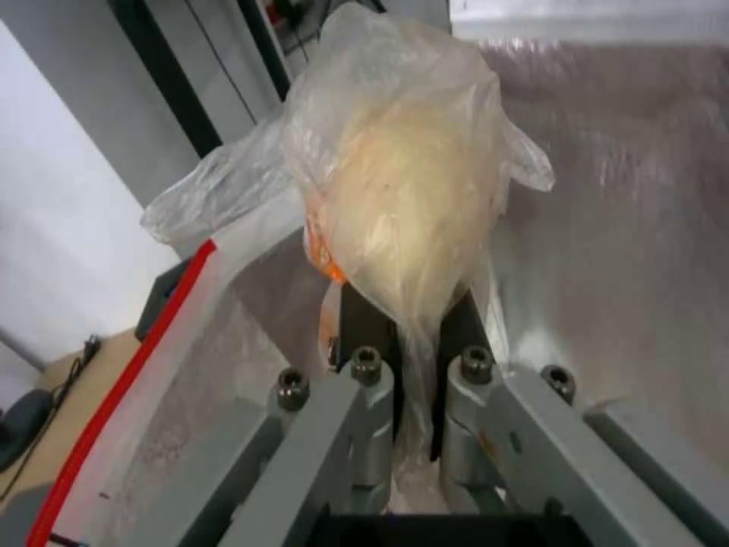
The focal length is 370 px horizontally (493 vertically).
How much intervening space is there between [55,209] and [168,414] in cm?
69.7

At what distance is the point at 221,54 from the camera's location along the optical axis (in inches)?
40.38

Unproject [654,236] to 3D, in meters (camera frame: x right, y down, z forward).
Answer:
(0.147, -0.013, 0.187)

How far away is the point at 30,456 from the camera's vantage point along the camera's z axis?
754 mm

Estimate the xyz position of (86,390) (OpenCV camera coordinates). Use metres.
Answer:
(-0.617, 0.197, 0.809)

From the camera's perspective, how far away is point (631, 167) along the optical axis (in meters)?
0.19

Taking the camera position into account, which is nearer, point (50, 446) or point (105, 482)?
point (105, 482)

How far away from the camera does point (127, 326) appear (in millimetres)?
869

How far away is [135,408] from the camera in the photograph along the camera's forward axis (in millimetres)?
208

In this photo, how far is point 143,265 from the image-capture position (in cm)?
76.9

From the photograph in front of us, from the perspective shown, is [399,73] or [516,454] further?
[399,73]

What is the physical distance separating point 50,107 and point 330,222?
72.3 cm

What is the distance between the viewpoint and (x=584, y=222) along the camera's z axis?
8.27 inches

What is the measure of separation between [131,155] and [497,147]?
774mm

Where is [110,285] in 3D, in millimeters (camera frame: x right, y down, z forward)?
(-559, 23, 803)

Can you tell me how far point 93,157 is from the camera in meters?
0.64

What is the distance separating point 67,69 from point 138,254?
0.27 meters

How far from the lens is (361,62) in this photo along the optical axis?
123 mm

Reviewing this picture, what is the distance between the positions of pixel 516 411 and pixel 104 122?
0.80 metres

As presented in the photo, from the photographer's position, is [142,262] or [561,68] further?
[142,262]

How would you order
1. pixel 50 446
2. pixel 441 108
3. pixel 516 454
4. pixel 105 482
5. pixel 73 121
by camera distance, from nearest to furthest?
1. pixel 516 454
2. pixel 441 108
3. pixel 105 482
4. pixel 73 121
5. pixel 50 446

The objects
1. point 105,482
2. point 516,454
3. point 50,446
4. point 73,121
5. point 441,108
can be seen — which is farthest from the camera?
point 50,446
